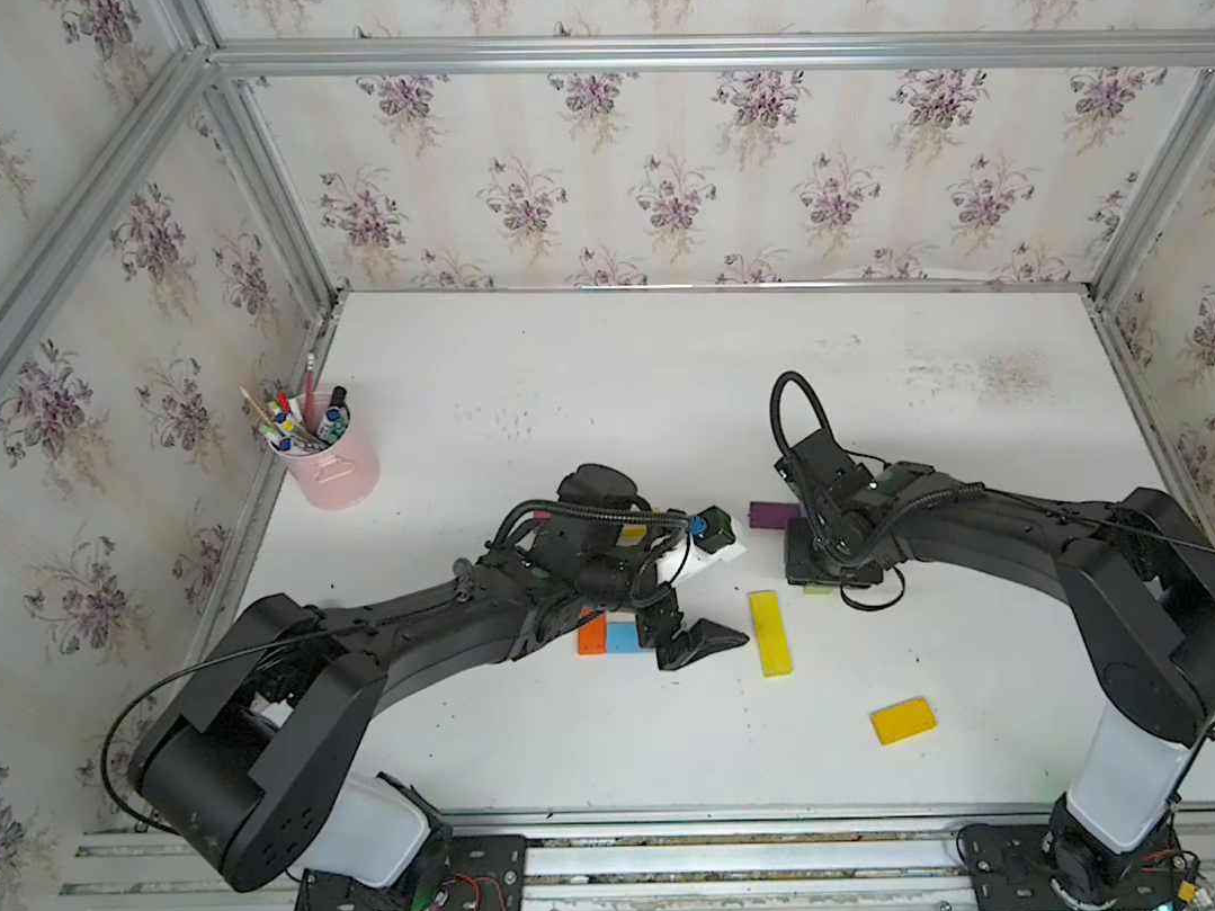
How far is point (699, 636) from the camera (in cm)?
73.1
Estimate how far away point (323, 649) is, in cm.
48.0
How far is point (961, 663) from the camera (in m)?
0.88
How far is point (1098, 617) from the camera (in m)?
0.49
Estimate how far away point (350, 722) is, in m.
0.45
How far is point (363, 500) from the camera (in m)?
1.01
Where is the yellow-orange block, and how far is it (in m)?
(903, 721), 0.839 m
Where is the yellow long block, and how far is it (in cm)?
(775, 648), 88.4 cm
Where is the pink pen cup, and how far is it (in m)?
(341, 475), 0.948 m
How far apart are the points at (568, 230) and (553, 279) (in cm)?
9.4
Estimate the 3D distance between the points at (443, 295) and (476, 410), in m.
0.27
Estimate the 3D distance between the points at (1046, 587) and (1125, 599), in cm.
6.6
